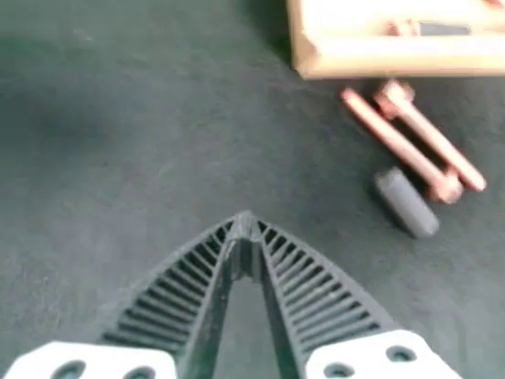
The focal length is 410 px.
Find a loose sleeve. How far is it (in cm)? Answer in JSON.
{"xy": [406, 200], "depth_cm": 20.5}
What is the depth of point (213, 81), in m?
0.199
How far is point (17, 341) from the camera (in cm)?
17.4
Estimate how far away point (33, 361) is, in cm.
7.1
